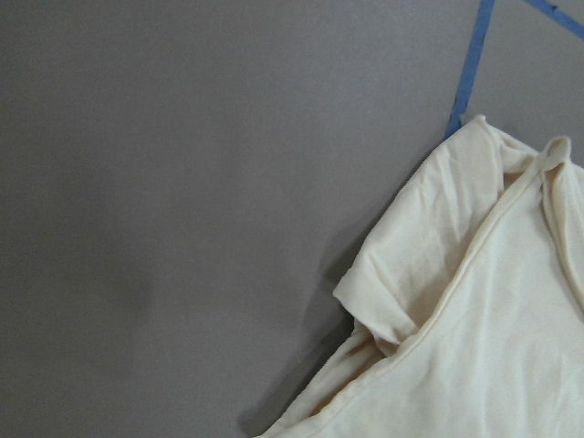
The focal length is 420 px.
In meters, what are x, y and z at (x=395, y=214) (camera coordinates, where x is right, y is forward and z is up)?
(0.055, 0.228, 0.004)

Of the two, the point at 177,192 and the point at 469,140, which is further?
the point at 469,140

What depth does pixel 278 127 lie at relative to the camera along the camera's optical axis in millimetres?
214

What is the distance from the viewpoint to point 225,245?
202 millimetres

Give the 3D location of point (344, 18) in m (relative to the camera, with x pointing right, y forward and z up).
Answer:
(0.028, 0.229, 0.110)

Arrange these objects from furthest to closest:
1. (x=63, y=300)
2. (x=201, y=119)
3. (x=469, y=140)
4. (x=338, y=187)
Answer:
(x=469, y=140) > (x=338, y=187) > (x=201, y=119) > (x=63, y=300)

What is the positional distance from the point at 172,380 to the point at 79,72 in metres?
0.143

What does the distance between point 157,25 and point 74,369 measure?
0.158 metres

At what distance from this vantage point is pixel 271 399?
20.6cm

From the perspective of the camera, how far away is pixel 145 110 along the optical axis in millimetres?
194

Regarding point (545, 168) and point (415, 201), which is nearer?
point (415, 201)

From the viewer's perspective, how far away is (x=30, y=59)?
180mm

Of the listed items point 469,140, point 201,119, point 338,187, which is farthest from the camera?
point 469,140

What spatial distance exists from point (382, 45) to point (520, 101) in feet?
0.334

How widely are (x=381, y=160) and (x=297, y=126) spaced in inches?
2.01

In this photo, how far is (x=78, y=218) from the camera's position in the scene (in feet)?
0.599

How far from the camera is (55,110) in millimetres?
182

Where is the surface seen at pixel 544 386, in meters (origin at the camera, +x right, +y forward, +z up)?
(0.154, 0.259, -0.101)

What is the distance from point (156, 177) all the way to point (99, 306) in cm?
6.1

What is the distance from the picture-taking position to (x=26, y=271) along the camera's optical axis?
0.575 ft

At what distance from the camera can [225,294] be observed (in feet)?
0.660

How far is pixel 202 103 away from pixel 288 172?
0.053 metres

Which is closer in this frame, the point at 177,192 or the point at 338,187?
the point at 177,192
